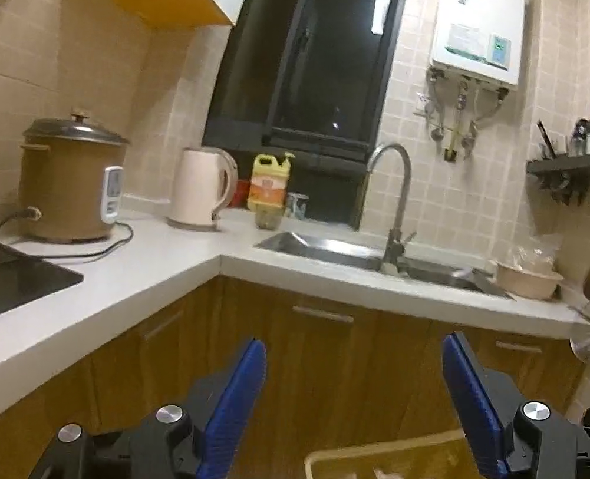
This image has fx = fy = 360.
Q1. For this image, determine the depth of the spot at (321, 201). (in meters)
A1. ~1.463 m

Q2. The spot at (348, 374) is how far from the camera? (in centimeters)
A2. ~84.2 cm

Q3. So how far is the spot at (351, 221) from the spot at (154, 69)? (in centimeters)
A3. ~97.8 cm

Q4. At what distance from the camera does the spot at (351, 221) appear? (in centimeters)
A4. ~142.6 cm

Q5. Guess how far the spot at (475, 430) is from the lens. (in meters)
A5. ~0.075 m

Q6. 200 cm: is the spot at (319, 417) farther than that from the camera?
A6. No

